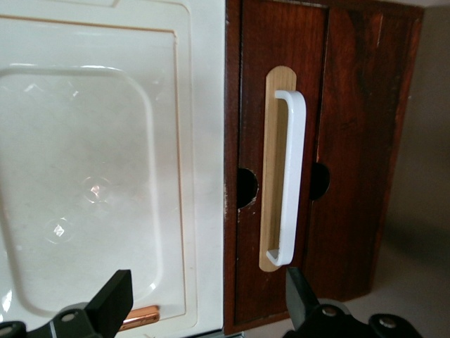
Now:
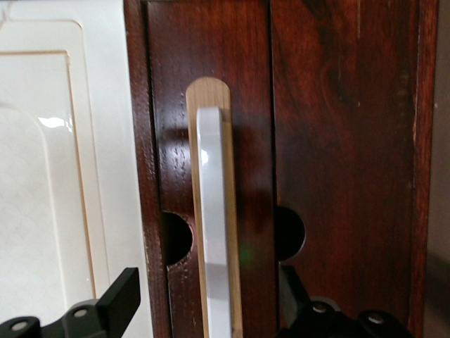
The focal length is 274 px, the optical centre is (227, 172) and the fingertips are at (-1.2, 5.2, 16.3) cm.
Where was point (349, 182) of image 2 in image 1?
[358, 146]
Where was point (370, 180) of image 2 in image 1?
[369, 145]
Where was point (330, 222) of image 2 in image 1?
[344, 173]
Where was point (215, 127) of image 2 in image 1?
[302, 107]
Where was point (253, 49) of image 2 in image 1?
[313, 47]
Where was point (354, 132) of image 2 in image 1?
[365, 112]
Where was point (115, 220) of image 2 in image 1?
[203, 175]
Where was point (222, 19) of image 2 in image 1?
[295, 21]
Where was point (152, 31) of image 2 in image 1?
[246, 23]
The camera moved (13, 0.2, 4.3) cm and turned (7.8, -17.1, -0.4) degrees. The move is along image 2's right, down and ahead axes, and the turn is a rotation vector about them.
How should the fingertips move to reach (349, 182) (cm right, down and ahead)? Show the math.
Match in image 1: (358, 146)
Lens distortion: small
Corrected for the turn = (358, 146) rotated by (-7.8, 17.1, 0.4) degrees = (479, 184)
Shift in x = 479 − 349 = 130 px
Pixels from centre = 479 − 227 = 252 px
Depth = (focal length × move right − pixels from centre × move ahead) ÷ shift = (274 × 13 − 252 × 4.3) ÷ 130 = (3562 − 1083.6) ÷ 130 = 2478.4 ÷ 130 = 19.1 cm
Right of the camera = (x − centre x) × depth ÷ focal length = (349 − 227) × 19.1 ÷ 274 = 8.5 cm
Down from the camera = (y − centre y) × depth ÷ focal length = (182 − 172) × 19.1 ÷ 274 = 0.7 cm
Offset = (right, down, depth) − fingertips = (8.5, 0.7, 19.1) − (-1.2, 5.2, 16.3) = (9.7, -4.5, 2.8) cm
Between the fingers? no
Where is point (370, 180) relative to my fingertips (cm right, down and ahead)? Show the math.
Match in image 1: (369, 145)
Lens distortion: small
Corrected for the turn = (369, 145) rotated by (-7.8, 17.1, 0.4) degrees = (495, 182)
Shift in x = 495 − 370 = 125 px
Pixels from centre = 495 − 227 = 268 px
Depth = (focal length × move right − pixels from centre × move ahead) ÷ shift = (274 × 13 − 268 × 4.3) ÷ 125 = (3562 − 1152.4) ÷ 125 = 2409.6 ÷ 125 = 19.3 cm
Right of the camera = (x − centre x) × depth ÷ focal length = (370 − 227) × 19.3 ÷ 274 = 10.1 cm
Down from the camera = (y − centre y) × depth ÷ focal length = (180 − 172) × 19.3 ÷ 274 = 0.6 cm
Offset = (right, down, depth) − fingertips = (10.1, 0.6, 19.3) − (-1.2, 5.2, 16.3) = (11.3, -4.6, 3.0) cm
Between the fingers? no
